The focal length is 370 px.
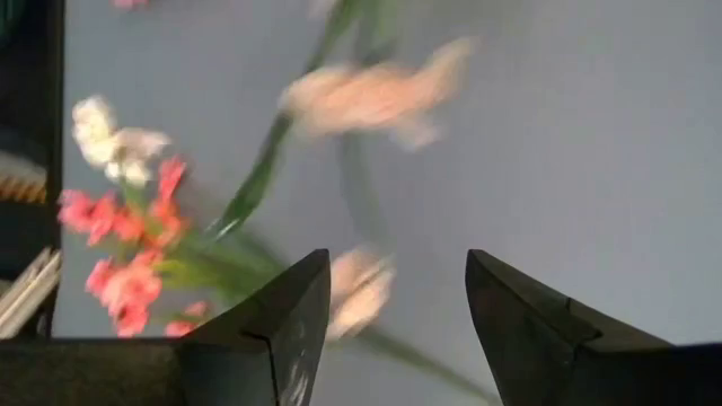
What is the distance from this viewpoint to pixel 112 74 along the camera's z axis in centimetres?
31.5

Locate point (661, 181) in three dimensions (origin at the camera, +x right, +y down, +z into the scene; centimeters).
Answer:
(19.0, -1.6, 23.1)

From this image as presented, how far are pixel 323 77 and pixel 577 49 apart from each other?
173 mm

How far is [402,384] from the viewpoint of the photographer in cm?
28.4

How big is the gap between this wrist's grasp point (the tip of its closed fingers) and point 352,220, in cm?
17.2

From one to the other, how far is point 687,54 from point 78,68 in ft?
1.526

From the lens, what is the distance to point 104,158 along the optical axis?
12.82 inches

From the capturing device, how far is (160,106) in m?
0.307

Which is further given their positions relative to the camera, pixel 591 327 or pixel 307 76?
pixel 307 76

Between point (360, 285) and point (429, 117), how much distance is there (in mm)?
136

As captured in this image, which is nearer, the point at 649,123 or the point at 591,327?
the point at 591,327

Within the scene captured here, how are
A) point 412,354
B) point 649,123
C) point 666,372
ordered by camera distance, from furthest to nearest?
point 412,354 > point 649,123 > point 666,372

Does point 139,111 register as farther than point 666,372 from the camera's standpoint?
Yes

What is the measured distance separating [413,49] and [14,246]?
1.368 ft

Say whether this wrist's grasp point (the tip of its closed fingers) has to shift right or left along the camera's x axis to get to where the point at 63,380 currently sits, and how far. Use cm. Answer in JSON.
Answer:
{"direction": "left", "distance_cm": 4.0}

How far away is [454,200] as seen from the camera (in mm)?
262

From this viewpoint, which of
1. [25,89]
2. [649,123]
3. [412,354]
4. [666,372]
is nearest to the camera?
[666,372]

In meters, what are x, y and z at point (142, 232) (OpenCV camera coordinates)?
(-0.193, 0.023, 0.315)

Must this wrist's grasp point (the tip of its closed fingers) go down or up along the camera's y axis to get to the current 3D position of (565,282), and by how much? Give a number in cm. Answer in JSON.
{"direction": "down", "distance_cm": 3.4}

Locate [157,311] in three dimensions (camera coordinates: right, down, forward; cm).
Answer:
(-18.8, 9.6, 32.8)

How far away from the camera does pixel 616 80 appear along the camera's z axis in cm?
23.1

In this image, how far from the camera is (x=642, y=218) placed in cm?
23.6

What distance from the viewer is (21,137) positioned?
341 millimetres

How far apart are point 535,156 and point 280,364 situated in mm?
233

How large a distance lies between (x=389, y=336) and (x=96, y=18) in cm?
36.6

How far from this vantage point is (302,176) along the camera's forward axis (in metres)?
0.285

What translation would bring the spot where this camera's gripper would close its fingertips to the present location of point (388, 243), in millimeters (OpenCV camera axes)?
(7, 9, 166)
